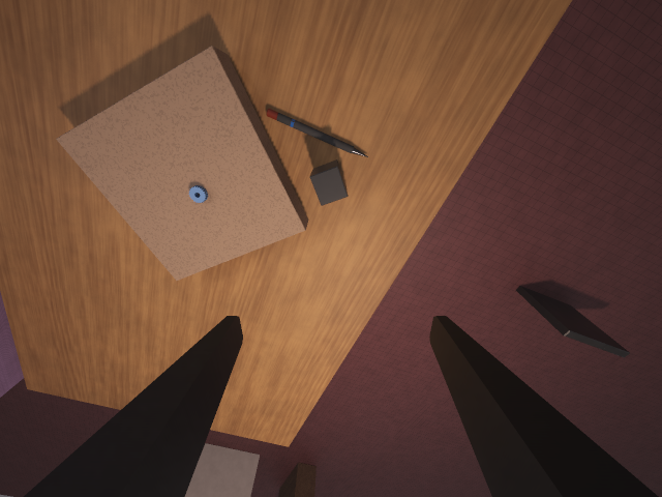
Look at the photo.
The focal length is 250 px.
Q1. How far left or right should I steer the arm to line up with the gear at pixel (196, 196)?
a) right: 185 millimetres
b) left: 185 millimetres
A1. b) left: 185 millimetres

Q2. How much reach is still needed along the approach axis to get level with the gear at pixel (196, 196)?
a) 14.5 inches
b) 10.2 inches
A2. b) 10.2 inches

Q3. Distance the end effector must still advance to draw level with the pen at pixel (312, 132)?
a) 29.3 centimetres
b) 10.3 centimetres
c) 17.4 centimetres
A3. a) 29.3 centimetres

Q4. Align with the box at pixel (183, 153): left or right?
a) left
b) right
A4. a) left

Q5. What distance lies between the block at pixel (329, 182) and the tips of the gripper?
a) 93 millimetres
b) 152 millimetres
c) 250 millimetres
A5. c) 250 millimetres

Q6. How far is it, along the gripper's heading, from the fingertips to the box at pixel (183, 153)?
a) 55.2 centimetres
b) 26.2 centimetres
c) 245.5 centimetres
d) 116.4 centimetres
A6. b) 26.2 centimetres

